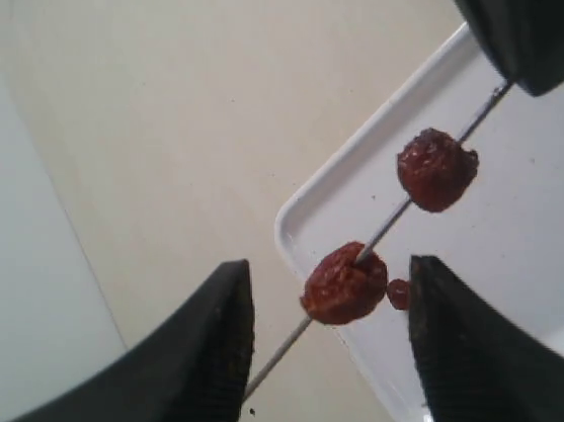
**fingertips to the tray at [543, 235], forward component along the gripper's axis only? Tell me briefly.**
17 centimetres forward.

**Sideways move to line up with the tray, please. Reply in plain English.**
13 centimetres to the right to line up with the tray.

**Before approaching the wrinkled reddish-brown date at [342, 290], how far must I move horizontally and vertically to be lined up? Tell me briefly.**
Translate 0 centimetres to the right and 1 centimetre up.

